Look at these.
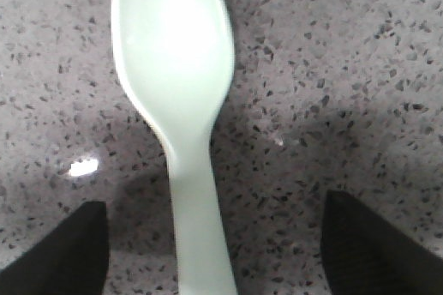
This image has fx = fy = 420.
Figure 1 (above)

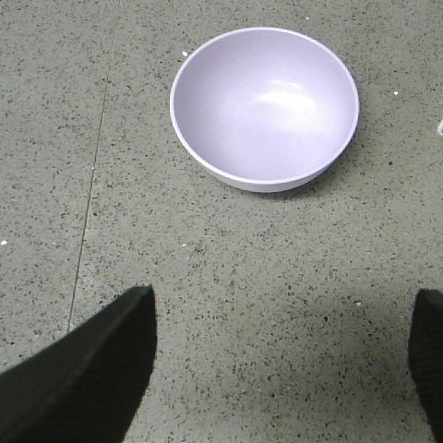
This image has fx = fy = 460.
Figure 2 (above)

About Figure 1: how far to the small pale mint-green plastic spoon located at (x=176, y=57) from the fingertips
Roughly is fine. 5cm
